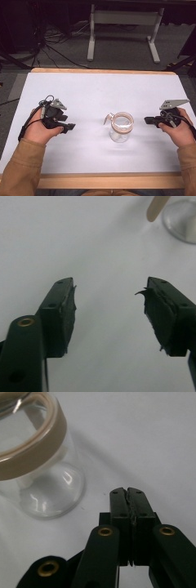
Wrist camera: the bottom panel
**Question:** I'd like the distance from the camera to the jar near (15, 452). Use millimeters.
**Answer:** About 104 millimeters.

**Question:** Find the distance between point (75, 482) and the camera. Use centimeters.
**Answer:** About 19.8 centimeters.

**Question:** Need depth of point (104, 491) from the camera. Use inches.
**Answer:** About 7.5 inches.

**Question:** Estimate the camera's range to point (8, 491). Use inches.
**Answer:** About 8.2 inches.

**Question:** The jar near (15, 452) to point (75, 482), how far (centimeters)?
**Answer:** About 9.7 centimeters.

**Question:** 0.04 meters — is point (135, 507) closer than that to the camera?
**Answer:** No.

